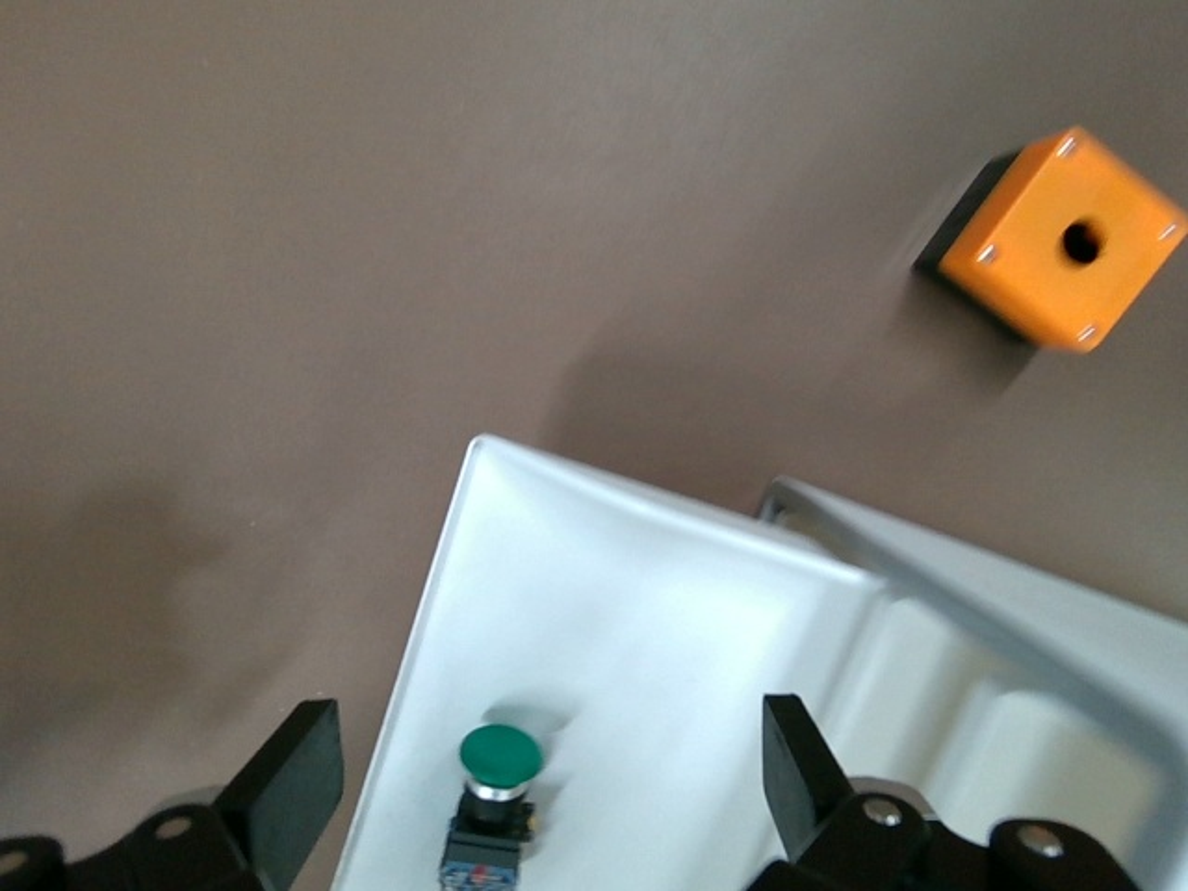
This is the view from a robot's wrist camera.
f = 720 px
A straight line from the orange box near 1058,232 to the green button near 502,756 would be 34.9 cm long.
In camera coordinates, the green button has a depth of 31.7 cm.
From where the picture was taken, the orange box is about 33.0 cm away.
